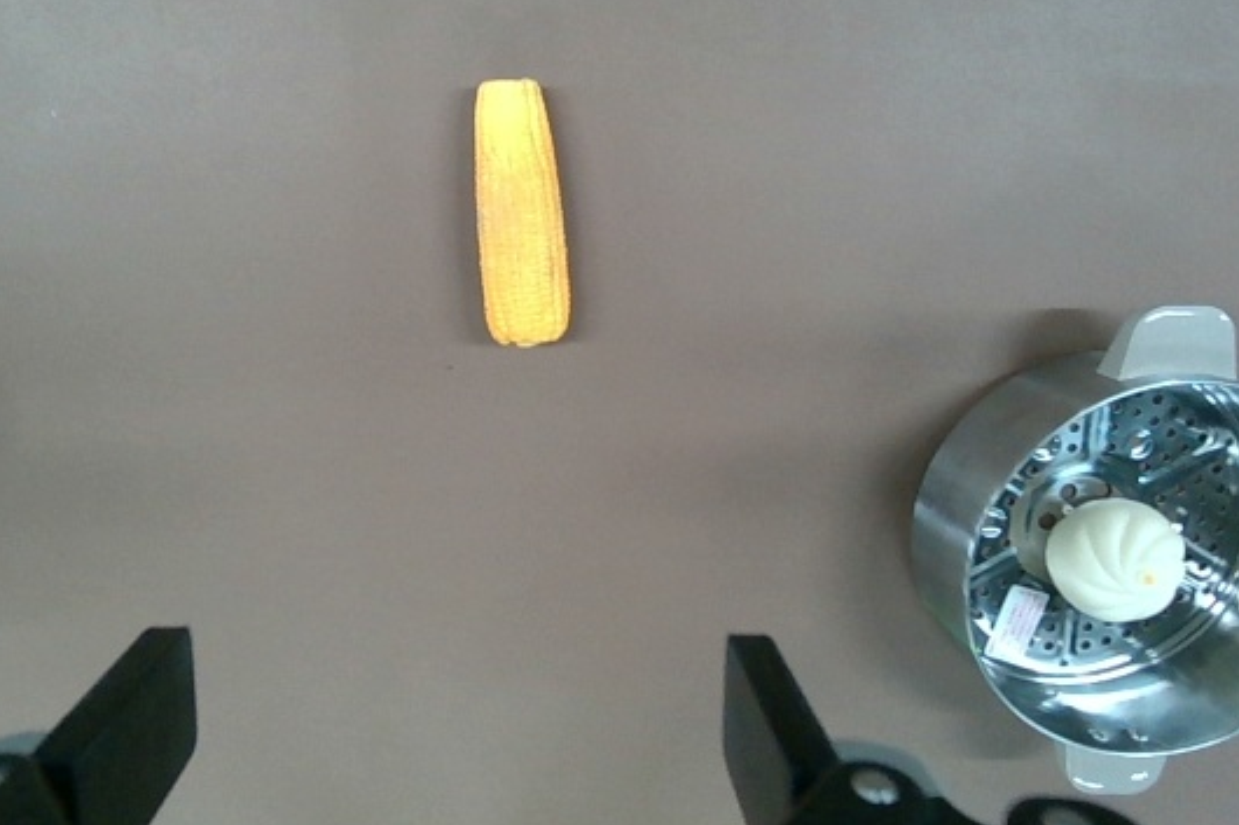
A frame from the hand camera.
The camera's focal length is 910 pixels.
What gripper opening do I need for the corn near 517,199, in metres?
0.047 metres
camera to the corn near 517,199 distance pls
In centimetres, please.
51.2 centimetres
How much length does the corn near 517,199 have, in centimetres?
15.1 centimetres
